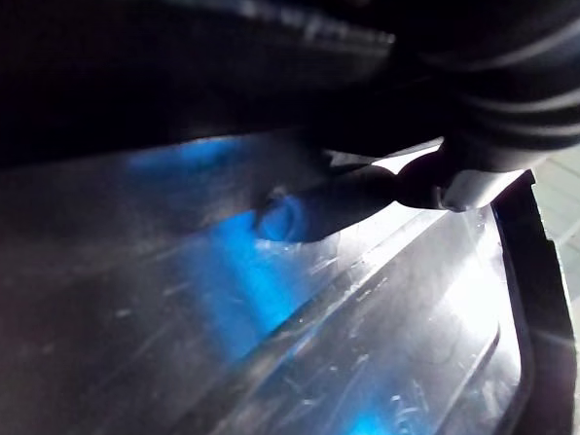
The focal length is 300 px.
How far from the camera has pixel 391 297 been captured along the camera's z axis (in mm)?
110

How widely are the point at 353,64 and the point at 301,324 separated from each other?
0.067m

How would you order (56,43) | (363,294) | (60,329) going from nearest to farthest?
(56,43) < (60,329) < (363,294)

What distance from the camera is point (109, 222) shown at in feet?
0.230

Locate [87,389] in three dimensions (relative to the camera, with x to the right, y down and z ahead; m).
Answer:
(-0.042, 0.036, 0.061)

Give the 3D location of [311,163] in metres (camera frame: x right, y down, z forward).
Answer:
(0.007, -0.016, 0.093)

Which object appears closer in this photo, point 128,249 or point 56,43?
point 56,43

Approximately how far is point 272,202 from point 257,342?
3.8 centimetres

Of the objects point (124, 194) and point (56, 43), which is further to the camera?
point (124, 194)

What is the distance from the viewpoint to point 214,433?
6.7cm

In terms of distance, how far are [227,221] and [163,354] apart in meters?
0.036

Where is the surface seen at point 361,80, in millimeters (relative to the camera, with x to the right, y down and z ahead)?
(17, -33, 77)

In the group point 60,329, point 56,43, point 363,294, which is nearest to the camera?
point 56,43

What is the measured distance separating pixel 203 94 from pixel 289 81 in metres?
0.019

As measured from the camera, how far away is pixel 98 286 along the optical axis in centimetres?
6.7

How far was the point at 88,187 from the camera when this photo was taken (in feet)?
0.222

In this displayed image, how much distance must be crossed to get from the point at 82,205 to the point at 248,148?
40 millimetres

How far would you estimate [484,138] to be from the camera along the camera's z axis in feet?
0.223

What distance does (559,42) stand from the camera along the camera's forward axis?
38 millimetres

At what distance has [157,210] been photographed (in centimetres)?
7.5

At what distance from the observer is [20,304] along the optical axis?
5.8cm

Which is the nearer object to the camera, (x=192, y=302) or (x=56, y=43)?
(x=56, y=43)

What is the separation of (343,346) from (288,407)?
0.027m
